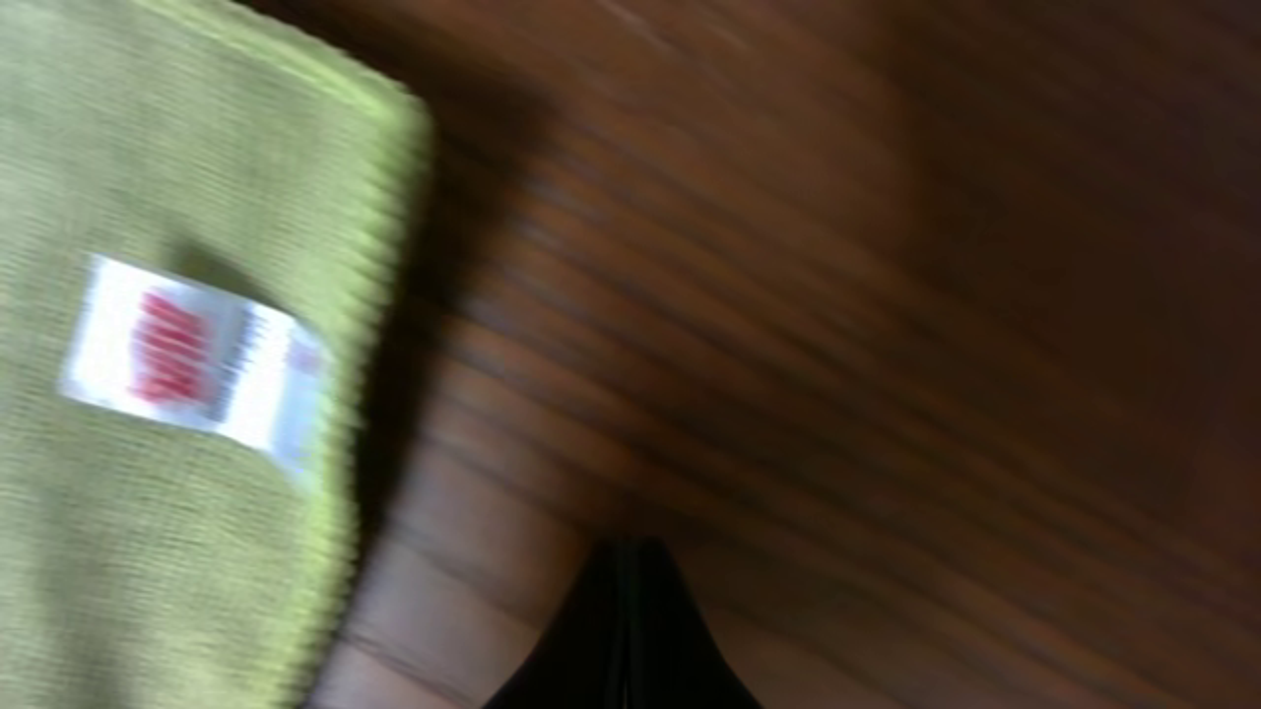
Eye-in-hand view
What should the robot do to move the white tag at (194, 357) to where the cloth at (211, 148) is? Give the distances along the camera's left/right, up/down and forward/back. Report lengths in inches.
0.1 inches to the right, 1.2 inches up and 0.0 inches back
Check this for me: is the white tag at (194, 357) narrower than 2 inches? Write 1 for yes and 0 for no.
1
